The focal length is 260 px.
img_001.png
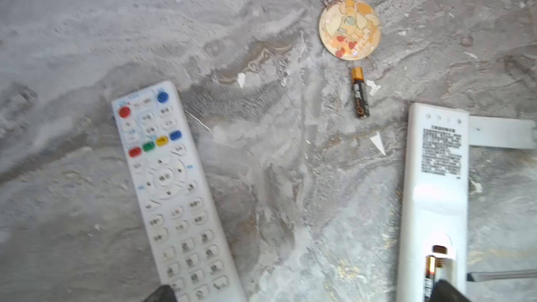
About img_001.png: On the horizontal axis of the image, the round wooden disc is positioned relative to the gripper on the right.
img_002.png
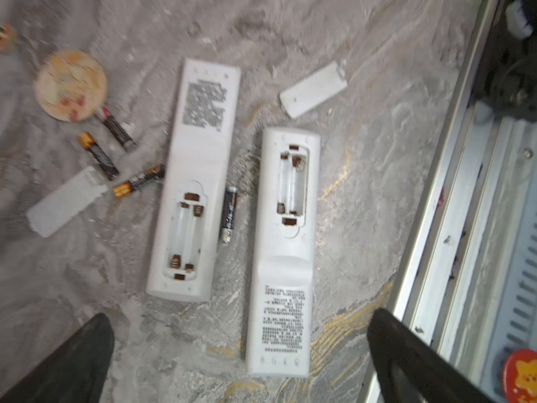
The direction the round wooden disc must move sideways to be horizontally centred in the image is right.
